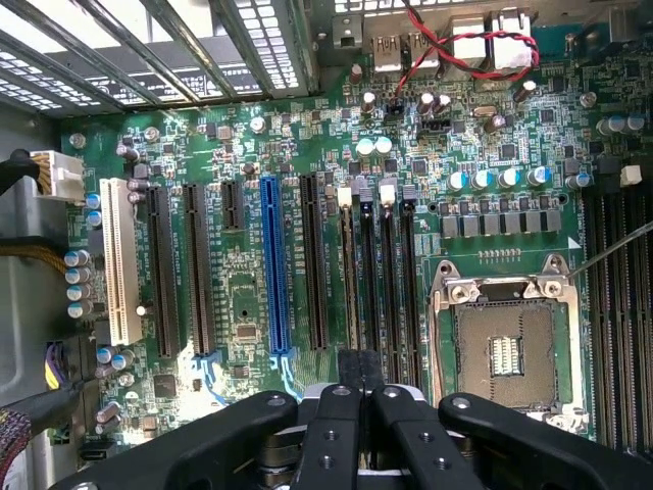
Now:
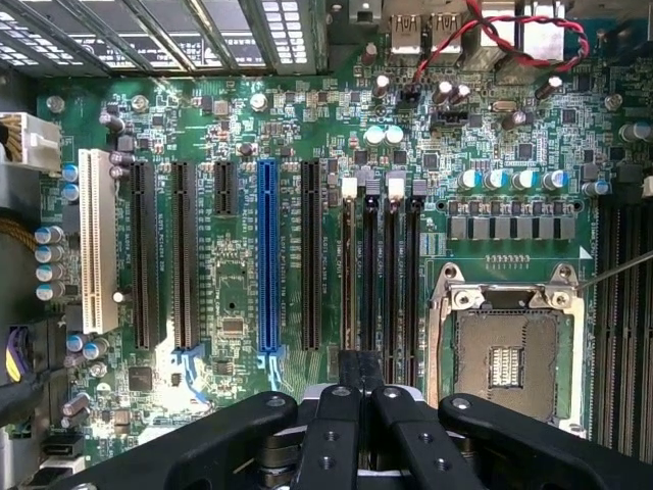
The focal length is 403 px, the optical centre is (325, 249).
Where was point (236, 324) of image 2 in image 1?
[249, 329]
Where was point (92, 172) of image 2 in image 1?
[112, 198]
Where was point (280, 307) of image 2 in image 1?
[288, 312]
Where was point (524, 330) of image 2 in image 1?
[521, 319]
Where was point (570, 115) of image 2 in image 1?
[548, 115]
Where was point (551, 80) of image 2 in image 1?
[525, 84]
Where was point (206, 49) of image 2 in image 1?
[208, 81]
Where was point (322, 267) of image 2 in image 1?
[326, 272]
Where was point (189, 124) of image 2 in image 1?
[196, 149]
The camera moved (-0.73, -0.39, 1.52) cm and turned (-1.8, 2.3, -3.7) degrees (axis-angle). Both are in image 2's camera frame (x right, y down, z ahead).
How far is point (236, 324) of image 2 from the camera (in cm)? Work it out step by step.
Match in image 1: (249, 329)
Lens distortion: small
Without the rotation = (249, 329) rotated by (1.8, -2.3, 3.7) degrees = (228, 311)
Shift in y = 311 − 324 = -13 px
Pixels from centre = 311 − 249 = 62 px
Depth = (focal length × move down − pixels from centre × move ahead) ÷ shift = (403 × (-0.39) − 62 × 1.52) ÷ (-13) = (-157.17 − 94.24) ÷ (-13) = -251.41 ÷ (-13) = 19.3 cm
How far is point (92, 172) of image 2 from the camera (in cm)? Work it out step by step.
Match in image 1: (112, 198)
Lens distortion: small
Without the rotation = (112, 198) rotated by (1.8, -2.3, 3.7) degrees = (94, 169)
Shift in y = 169 − 172 = -3 px, too small to triangulate
Depth by eye ≈ 18.4 cm
